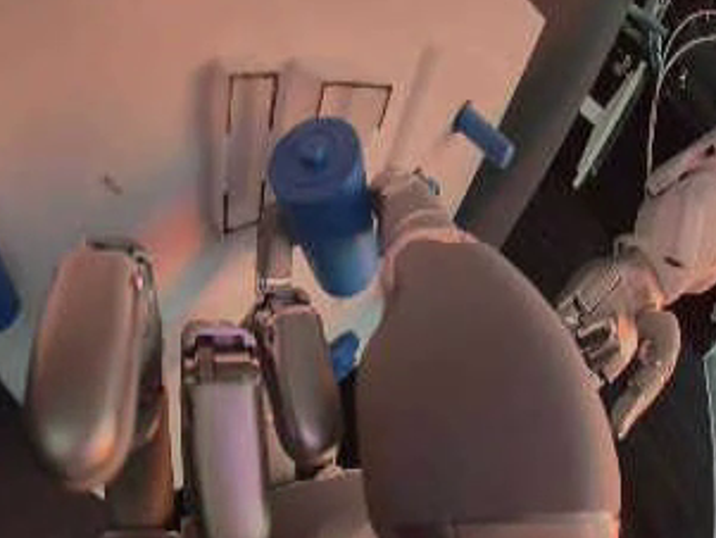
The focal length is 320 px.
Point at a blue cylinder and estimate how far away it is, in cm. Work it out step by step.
Position in the image: (495, 148)
Endpoints: (456, 112), (512, 161)
Apparent span = sqrt((512 - 456)^2 + (161 - 112)^2) = 74 px
Real span: about 4.6 cm
Depth = focal length * real span / apparent span = 320 * 4.6 / 74 = 19.9 cm
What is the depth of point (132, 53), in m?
0.075
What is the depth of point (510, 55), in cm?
21.2
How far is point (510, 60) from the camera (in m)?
0.216
